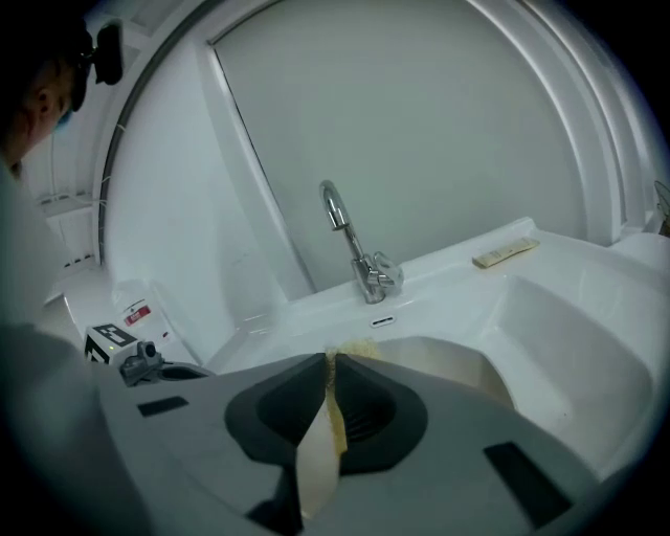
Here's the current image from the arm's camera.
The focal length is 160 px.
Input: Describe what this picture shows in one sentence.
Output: A grey gripper with dark jaws holds a thin, pale and yellowish item over a white sink, with a person partly visible at the left.
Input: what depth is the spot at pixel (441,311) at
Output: Around 27.6 cm
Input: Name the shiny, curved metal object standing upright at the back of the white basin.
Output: A chrome faucet.
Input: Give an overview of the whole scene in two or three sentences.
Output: A wide-angle camera looks over a grey gripper toward a white sink with a chrome faucet, and the gripper's dark jaws pinch a pale and yellowish item. A small beige packet-like item lies on the sink's rim to the right, and a large plain grey panel rises behind the sink. At the left, a person with dark headgear is partly in view, near a device with a black-and-white marker.
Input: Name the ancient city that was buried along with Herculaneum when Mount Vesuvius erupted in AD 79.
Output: Pompeii was buried along with Herculaneum in that eruption.
